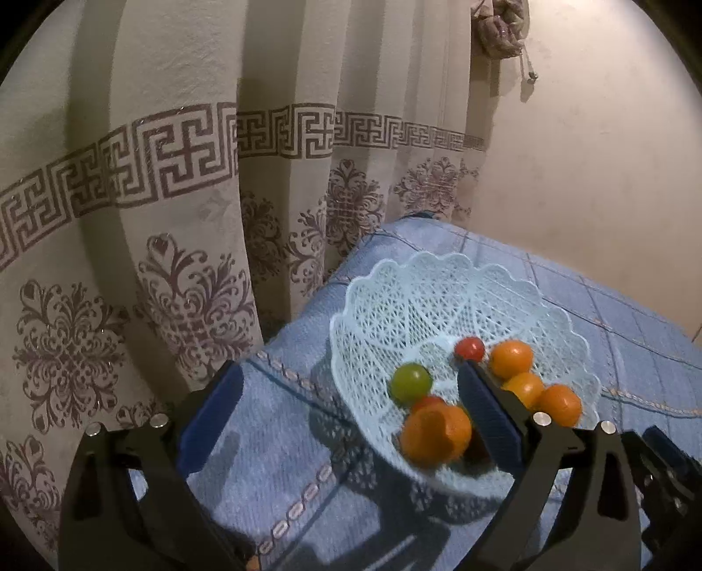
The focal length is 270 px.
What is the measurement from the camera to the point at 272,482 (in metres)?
0.129

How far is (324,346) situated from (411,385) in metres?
0.082

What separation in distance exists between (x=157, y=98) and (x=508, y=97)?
1139mm

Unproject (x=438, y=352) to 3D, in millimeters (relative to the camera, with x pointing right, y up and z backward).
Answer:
(79, -56, -222)

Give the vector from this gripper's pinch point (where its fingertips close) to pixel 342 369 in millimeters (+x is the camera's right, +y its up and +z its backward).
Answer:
(-3, -14, -26)

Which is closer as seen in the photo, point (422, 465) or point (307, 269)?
point (422, 465)

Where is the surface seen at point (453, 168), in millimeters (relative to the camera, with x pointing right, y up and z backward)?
(265, 299, -596)

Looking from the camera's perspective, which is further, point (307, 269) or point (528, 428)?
point (307, 269)

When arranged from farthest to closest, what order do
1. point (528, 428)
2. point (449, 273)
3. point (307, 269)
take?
point (307, 269) → point (449, 273) → point (528, 428)

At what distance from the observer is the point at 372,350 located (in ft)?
0.661

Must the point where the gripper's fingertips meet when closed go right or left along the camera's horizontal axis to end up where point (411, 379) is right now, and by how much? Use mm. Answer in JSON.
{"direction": "right", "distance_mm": 44}

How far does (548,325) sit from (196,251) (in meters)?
0.291

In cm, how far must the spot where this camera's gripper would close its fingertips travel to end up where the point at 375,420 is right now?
5.0

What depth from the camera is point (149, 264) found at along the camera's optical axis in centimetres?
13.5

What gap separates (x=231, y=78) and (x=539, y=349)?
12.43 inches

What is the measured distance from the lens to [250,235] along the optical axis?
0.289 meters

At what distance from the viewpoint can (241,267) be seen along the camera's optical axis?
0.188 meters

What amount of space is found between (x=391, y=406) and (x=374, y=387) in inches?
0.74

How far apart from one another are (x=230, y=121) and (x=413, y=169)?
1.512ft

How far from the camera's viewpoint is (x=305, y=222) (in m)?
0.241

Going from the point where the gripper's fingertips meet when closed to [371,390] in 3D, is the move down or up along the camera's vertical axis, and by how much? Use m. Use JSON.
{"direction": "down", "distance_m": 0.035}

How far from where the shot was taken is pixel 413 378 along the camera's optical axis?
0.568 feet

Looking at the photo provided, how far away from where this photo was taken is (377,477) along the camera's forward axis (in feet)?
0.453

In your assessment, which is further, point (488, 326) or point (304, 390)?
point (488, 326)

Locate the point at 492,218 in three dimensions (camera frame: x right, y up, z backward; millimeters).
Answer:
(599, 284, -979)

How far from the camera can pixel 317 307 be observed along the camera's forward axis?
259 millimetres

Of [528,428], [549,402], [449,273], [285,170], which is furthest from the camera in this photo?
[449,273]
